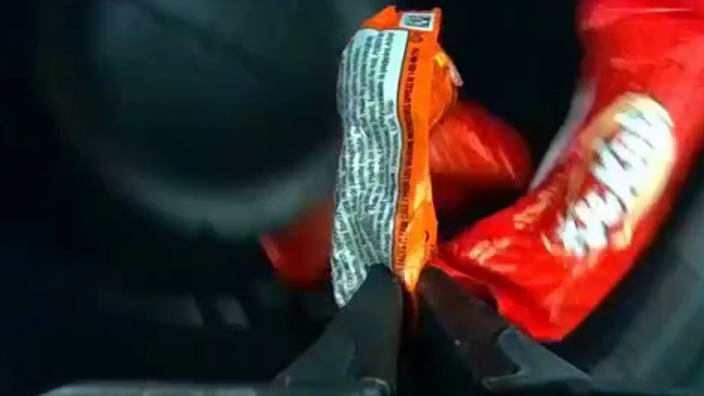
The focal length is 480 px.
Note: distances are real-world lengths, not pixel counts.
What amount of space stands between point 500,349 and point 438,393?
1.4 cm

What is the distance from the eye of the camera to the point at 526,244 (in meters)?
0.11

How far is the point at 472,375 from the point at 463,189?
73mm

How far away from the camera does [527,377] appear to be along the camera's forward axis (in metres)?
0.06

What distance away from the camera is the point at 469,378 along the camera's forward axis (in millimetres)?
61

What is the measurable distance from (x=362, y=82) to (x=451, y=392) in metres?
0.07

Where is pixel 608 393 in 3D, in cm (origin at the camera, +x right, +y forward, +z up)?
(1.9, 3.5, -1.4)

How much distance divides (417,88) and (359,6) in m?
0.09

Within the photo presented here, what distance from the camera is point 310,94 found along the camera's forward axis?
18.8cm

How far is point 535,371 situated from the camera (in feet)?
0.20

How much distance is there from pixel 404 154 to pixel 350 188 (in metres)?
0.01

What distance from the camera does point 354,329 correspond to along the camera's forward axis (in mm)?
74

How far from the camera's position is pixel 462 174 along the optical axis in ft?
0.41

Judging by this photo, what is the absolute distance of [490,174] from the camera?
0.13 m

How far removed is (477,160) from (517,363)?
0.235 ft

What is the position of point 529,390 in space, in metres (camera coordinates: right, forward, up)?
(0.017, 0.046, -0.018)

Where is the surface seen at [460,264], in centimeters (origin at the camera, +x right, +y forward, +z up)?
(2.4, 10.8, -1.5)

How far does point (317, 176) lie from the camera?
194 mm
